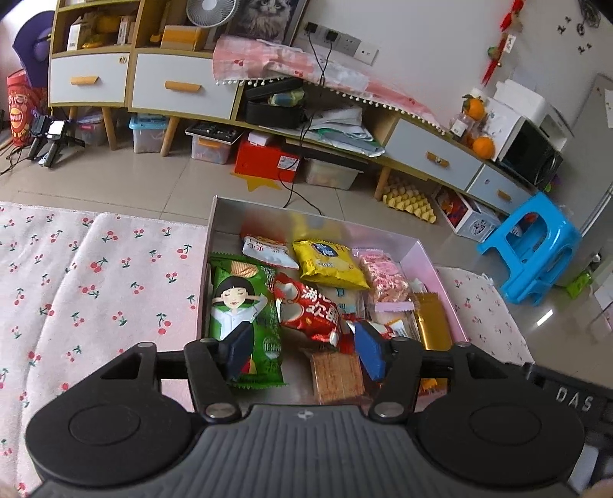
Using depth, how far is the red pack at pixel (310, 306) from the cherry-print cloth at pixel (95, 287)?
~18.2 cm

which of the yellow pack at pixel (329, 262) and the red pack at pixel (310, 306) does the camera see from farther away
the yellow pack

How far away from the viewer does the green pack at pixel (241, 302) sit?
Its depth is about 18.4 cm.

